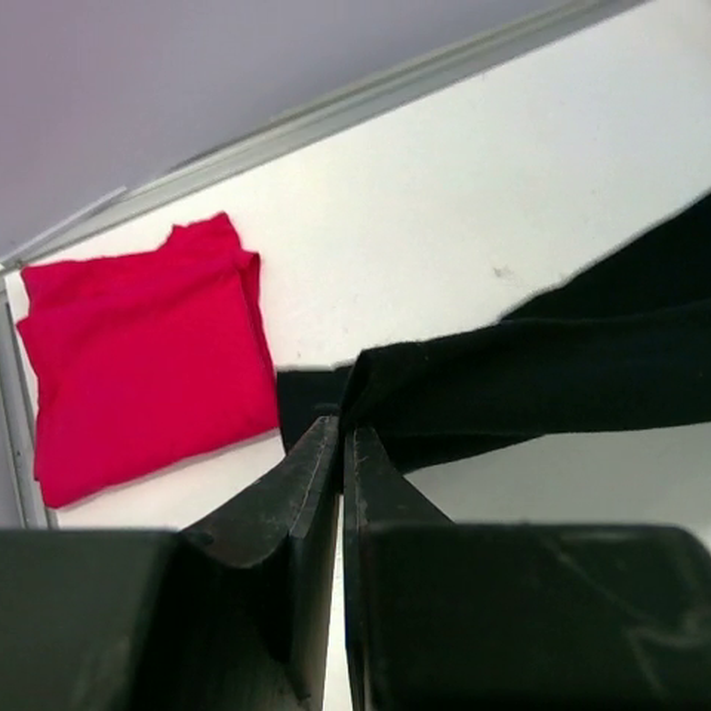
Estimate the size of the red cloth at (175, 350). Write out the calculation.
True size ~ 22.3 cm
Edge pixels: (39, 388), (260, 327)
Size in pixels = sqrt((260 - 39)**2 + (388 - 327)**2) = 229 px
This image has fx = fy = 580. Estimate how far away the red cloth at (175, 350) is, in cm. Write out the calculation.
Depth = focal length * true size / size in pixels = 580 * 22.3 / 229 = 56.5 cm
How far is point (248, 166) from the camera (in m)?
0.68
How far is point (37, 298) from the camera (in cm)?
59.5
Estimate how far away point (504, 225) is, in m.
0.60
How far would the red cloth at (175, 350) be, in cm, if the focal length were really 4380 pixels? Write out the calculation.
Depth = focal length * true size / size in pixels = 4380 * 22.3 / 229 = 426.5 cm
